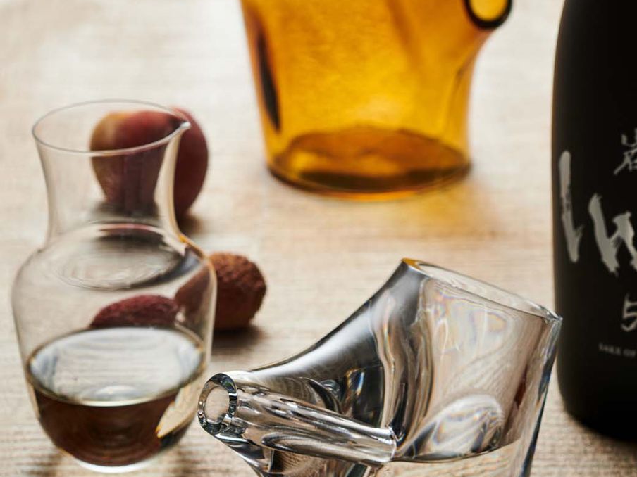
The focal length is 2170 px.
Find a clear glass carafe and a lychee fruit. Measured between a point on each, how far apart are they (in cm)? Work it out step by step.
Clear glass carafe: at (112, 292), depth ≈ 79.4 cm
Lychee fruit: at (136, 312), depth ≈ 79.7 cm
Offset in the image plane ≈ 1.1 cm
Depth offset = 79.7 - 79.4 = 0.3 cm
Distance = √(offset in the image plane² + depth offset²) = √(1.1² + 0.3²) = 1.1 cm
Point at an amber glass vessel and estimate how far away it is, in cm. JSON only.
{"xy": [361, 50], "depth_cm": 101.1}
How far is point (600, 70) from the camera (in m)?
0.77
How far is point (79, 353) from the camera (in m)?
0.79
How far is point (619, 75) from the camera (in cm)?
76.5
